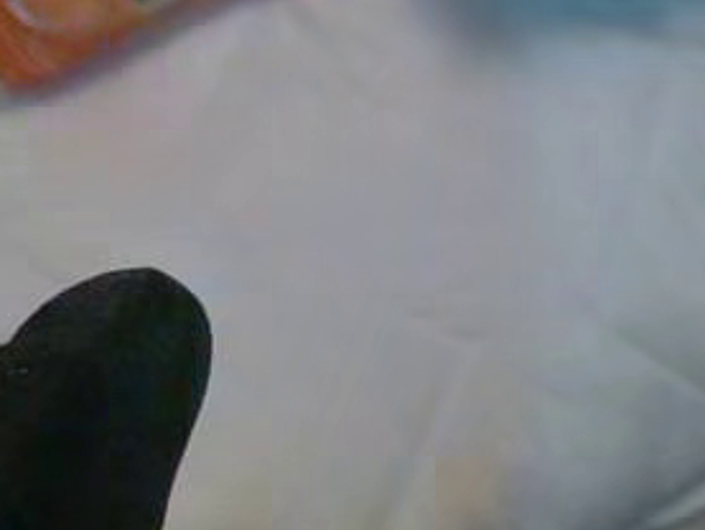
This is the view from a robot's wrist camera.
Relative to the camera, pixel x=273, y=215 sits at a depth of 29.4 cm.
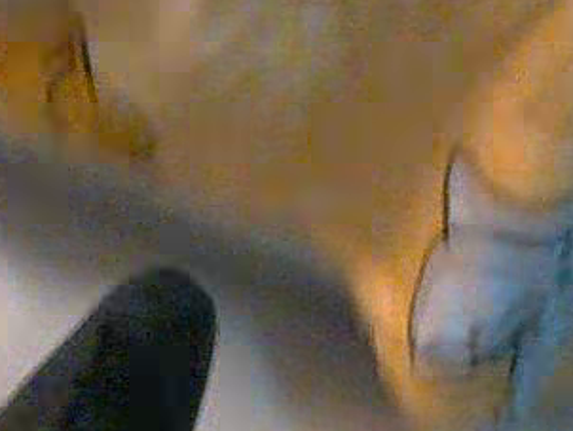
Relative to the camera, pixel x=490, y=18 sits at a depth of 29.2 cm.
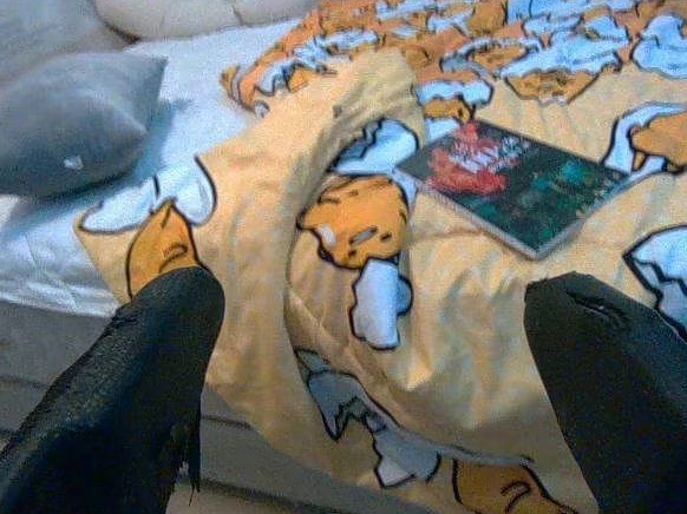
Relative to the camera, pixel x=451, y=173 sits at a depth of 53.4 cm.
